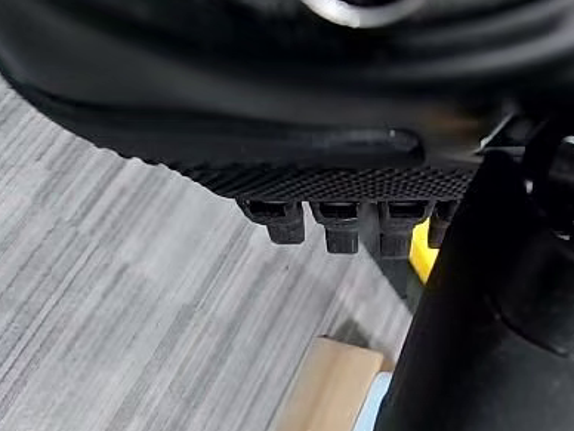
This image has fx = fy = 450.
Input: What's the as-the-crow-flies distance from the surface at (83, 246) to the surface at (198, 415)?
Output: I get 36.8 cm.
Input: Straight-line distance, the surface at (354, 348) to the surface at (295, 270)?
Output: Best guess: 22.0 cm.
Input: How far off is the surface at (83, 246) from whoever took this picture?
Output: It's 71.6 cm away.
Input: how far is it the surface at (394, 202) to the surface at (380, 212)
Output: I'd say 1.9 cm.
